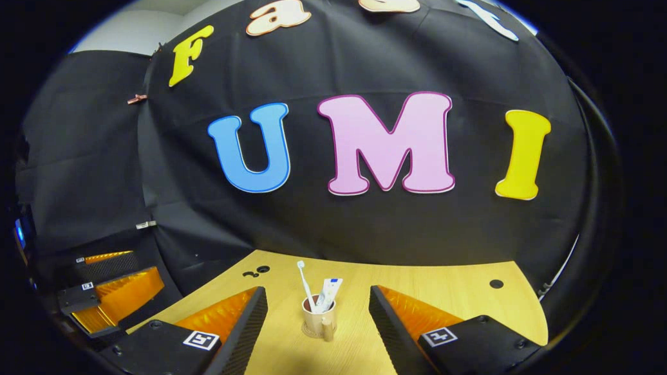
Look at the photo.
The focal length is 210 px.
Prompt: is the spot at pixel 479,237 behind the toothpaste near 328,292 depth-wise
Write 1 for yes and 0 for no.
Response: 1

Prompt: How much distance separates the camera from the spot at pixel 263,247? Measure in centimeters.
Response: 85.5 centimeters

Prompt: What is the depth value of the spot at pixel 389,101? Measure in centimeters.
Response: 48.4 centimeters

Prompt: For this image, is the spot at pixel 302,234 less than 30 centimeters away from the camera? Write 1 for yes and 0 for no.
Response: 0

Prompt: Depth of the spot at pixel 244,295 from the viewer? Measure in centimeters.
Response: 11.8 centimeters

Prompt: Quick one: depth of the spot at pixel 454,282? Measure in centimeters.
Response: 51.2 centimeters

